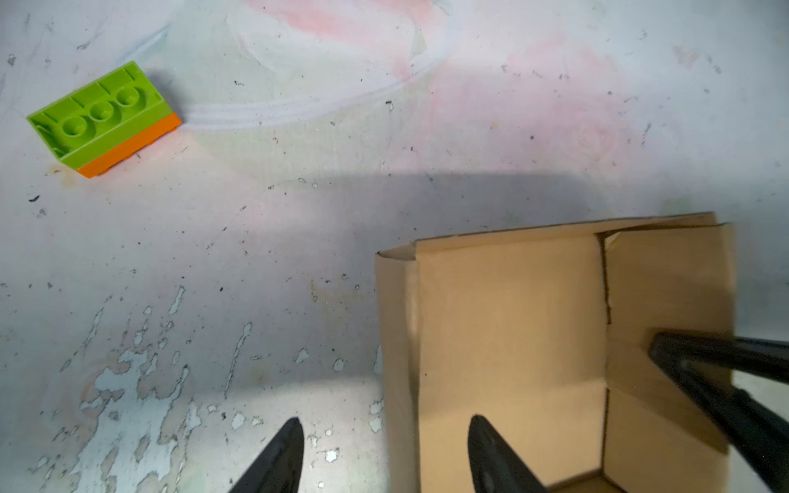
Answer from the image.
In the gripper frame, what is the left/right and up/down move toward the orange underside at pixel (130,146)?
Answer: Left: 0.159 m, up: 0.074 m
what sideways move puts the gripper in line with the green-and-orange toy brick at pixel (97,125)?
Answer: Left: 0.171 m
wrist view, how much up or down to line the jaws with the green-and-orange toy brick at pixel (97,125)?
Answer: Up: 0.086 m
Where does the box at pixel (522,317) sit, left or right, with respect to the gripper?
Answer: Right
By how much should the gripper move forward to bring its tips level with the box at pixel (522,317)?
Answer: 0.071 m
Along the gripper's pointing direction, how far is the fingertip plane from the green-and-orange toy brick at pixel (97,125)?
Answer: 0.128 m
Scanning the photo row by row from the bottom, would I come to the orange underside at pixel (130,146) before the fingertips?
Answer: No
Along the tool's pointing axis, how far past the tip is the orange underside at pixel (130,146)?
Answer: 0.131 m
